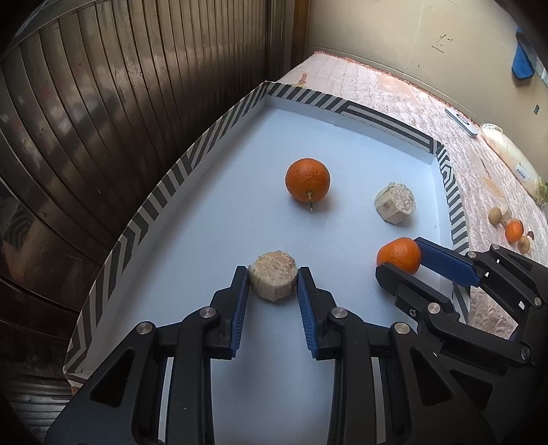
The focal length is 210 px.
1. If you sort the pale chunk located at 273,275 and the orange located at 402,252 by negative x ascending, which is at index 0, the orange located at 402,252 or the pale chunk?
The orange.
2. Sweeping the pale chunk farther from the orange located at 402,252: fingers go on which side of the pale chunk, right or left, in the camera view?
Right.
